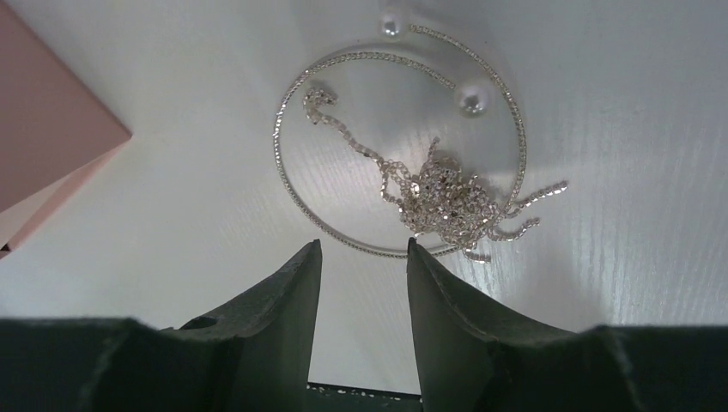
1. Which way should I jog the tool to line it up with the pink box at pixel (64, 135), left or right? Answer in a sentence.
Measured against the claw, the pink box at pixel (64, 135) lies left.
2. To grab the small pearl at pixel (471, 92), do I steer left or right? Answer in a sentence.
Relative to the end effector, the small pearl at pixel (471, 92) falls on the right.
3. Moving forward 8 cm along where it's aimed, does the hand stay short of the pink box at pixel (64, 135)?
no
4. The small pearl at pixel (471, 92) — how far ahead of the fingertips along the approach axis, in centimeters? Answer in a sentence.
The forward distance from the fingertips along the gripper's axis to the small pearl at pixel (471, 92) is 3.6 cm.
